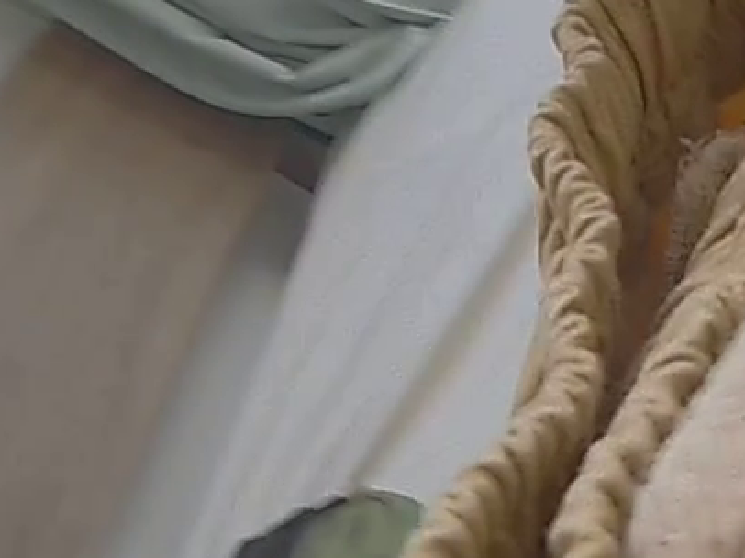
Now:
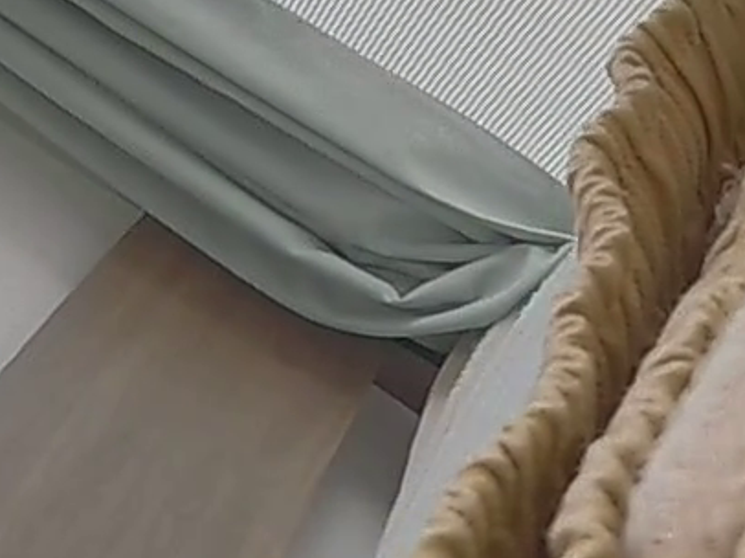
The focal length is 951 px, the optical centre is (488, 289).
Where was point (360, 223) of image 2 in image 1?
[254, 11]
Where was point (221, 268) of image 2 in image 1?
[127, 64]
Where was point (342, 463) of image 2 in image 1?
[248, 234]
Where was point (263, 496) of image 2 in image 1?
[178, 260]
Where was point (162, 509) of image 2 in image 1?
[86, 273]
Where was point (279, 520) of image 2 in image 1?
[194, 280]
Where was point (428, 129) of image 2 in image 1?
out of view
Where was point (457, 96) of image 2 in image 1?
out of view
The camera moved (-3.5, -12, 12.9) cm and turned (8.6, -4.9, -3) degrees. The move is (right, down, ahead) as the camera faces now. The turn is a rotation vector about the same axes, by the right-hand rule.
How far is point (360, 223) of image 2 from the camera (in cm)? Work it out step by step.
Same point in image 1: (254, 11)
Lens distortion: too large to triangulate
Estimated depth ≈ 120.7 cm
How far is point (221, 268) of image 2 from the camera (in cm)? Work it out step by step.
Same point in image 1: (127, 64)
Lens distortion: too large to triangulate
Estimated depth ≈ 127.9 cm
